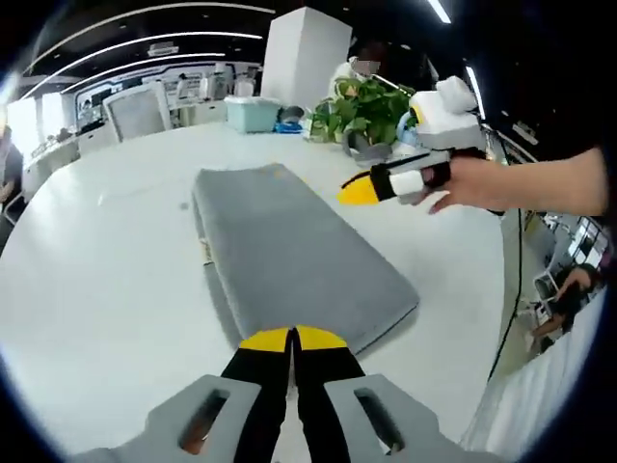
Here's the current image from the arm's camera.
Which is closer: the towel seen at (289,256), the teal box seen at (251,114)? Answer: In the comparison between the towel seen at (289,256) and the teal box seen at (251,114), the closer to the camera is the towel.
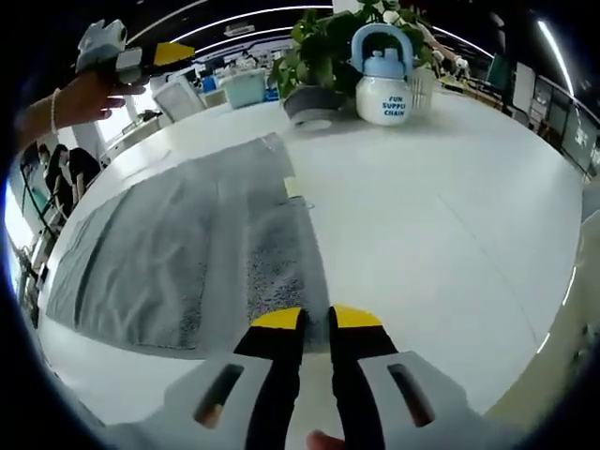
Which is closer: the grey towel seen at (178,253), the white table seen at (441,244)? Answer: In the comparison between the grey towel seen at (178,253) and the white table seen at (441,244), the closer to the camera is the white table.
